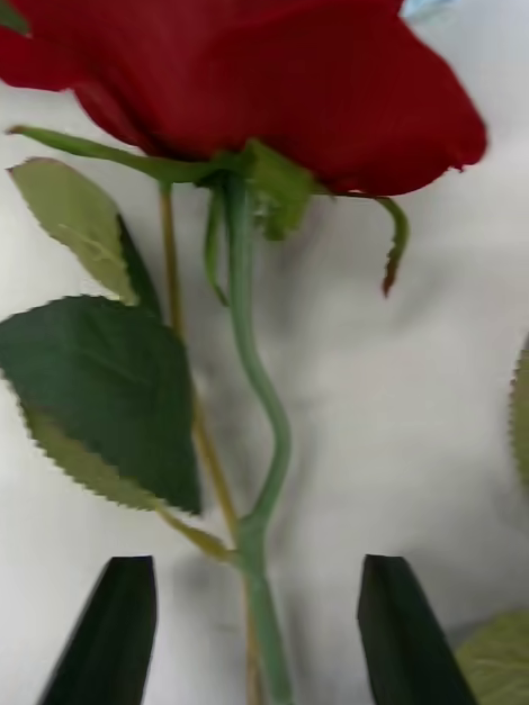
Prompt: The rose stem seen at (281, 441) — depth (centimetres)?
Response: 12 centimeters.

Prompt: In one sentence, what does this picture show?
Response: A red rose with its stem and leaves is seen against a pale surface, with the dark fingers of a gripper around the lower stem.

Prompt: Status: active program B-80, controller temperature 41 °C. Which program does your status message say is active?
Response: The active program is B-80.

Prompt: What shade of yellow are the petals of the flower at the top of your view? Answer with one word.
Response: Red

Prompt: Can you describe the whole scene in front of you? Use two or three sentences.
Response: A red rose with a green stem and serrated green leaves lies over a pale, whitish surface, with a thinner brownish stem running alongside it. Two dark gripper fingers reach in from the bottom, on either side of the lower stem. Parts of other green leaves show at the right edge.

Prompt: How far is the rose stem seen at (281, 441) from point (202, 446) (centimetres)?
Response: 2 centimeters.

